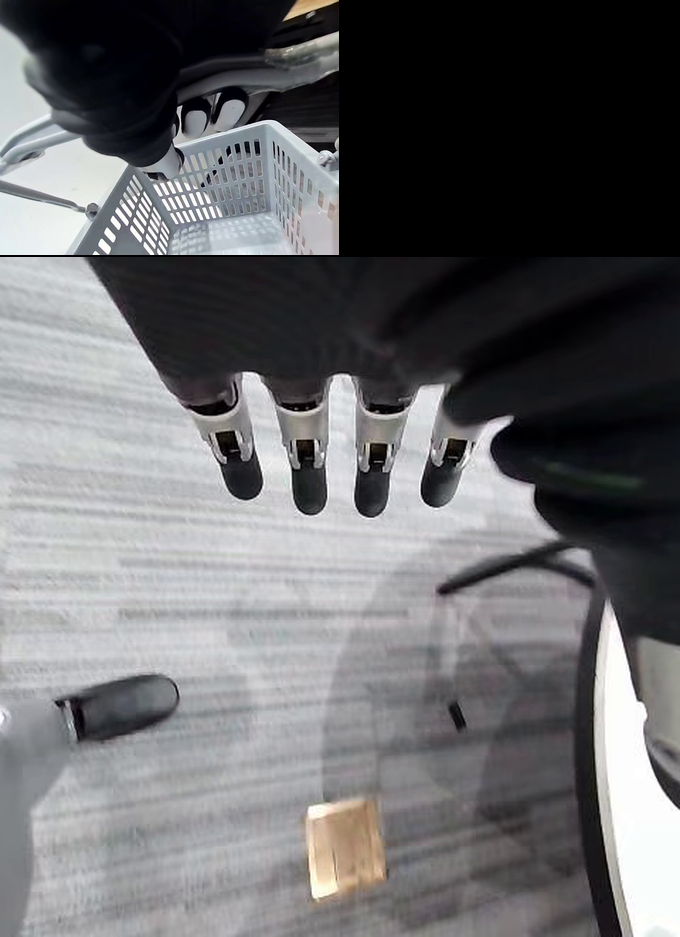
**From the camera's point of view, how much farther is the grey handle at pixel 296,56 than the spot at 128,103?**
3.2 cm

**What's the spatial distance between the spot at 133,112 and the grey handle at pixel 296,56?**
10.1 cm

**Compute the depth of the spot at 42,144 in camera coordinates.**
10.4 cm

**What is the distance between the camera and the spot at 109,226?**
22.1 cm

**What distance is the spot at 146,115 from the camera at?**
7.0 cm

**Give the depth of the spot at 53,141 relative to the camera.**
9.8 cm

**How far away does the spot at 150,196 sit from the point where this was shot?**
33.9 cm

